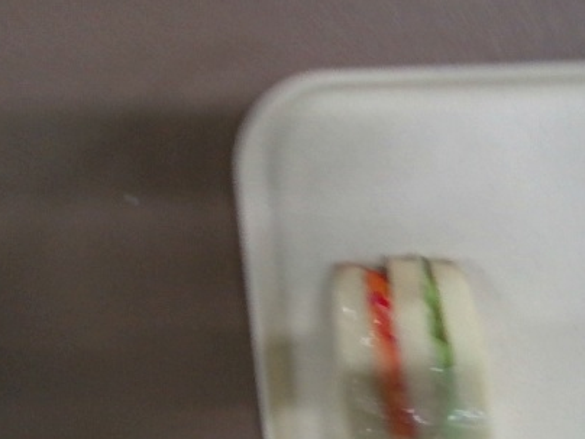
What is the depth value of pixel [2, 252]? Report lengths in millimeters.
Approximately 235 mm.
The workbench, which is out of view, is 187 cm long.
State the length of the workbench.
187 cm
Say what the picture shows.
A blurry view of what looks like a layered sandwich in clear wrap, with red and green fillings, on a white tray.
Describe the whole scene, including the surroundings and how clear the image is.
A white tray with rounded corners rests on a plain brownish-grey surface, and only part of it is in view. Near the bottom of the photo, what looks like a wrapped sandwich with red and green fillings lies on the tray. The image is rather blurry.
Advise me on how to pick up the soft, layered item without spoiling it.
Grip gently; avoid squeezing.
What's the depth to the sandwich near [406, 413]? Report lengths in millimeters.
The depth is 192 mm.
